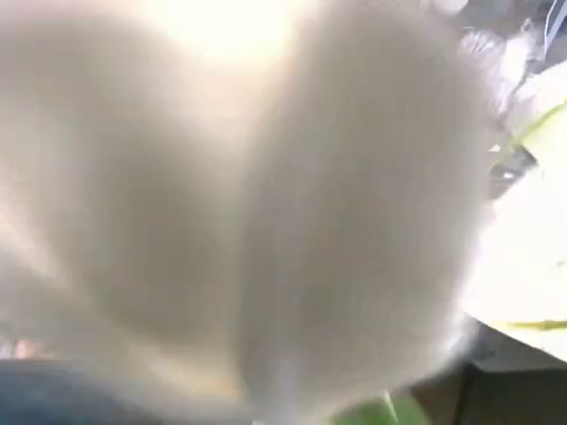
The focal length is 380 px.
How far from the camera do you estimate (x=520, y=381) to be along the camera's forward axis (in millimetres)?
47

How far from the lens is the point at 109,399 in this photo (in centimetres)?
3.4

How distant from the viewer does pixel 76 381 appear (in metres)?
0.033

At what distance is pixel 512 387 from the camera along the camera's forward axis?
0.159 feet
